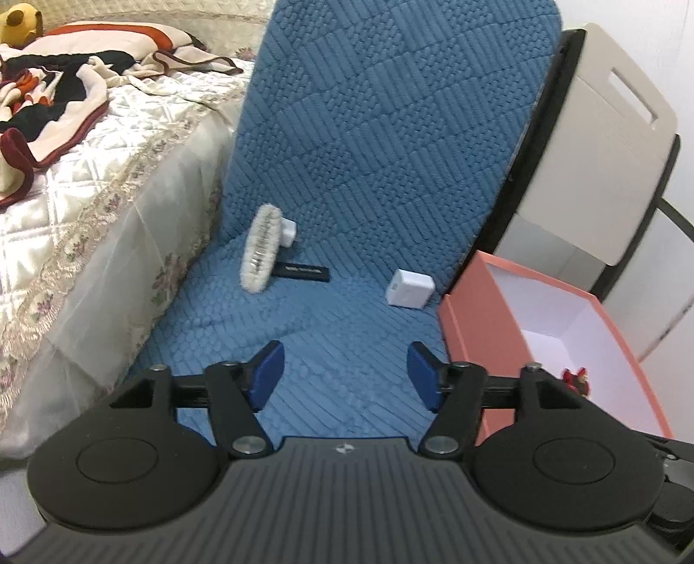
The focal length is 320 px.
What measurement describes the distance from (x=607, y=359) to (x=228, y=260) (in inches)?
25.28

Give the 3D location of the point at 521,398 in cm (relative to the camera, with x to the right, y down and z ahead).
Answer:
(4.9, 3.6, 7.6)

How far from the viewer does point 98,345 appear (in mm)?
193

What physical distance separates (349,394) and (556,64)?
504 mm

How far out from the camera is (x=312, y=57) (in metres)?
0.327

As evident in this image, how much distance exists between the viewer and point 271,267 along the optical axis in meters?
0.415

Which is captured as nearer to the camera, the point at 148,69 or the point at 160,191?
the point at 160,191

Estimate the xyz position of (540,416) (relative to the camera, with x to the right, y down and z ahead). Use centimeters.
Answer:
(4.7, 3.5, 6.2)

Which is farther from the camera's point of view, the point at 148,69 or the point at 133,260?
the point at 148,69

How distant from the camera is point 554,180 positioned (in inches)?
15.12

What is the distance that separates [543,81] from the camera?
1.031ft

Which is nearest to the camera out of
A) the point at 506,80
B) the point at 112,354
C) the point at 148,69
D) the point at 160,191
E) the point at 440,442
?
the point at 440,442

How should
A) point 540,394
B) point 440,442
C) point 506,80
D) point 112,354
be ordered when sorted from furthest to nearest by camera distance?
point 506,80 → point 112,354 → point 540,394 → point 440,442

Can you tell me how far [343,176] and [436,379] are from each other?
35.4cm

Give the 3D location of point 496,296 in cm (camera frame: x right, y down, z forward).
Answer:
(18.1, 2.9, 36.0)

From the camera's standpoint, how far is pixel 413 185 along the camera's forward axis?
41.4 cm

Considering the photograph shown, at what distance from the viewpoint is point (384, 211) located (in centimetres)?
43.5

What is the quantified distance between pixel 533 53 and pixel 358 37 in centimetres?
22.7

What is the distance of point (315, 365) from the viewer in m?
0.343

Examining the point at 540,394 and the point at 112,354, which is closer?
the point at 540,394

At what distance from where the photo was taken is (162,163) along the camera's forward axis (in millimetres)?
289

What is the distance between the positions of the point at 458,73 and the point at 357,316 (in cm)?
34.5

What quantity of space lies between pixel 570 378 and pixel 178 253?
507 mm
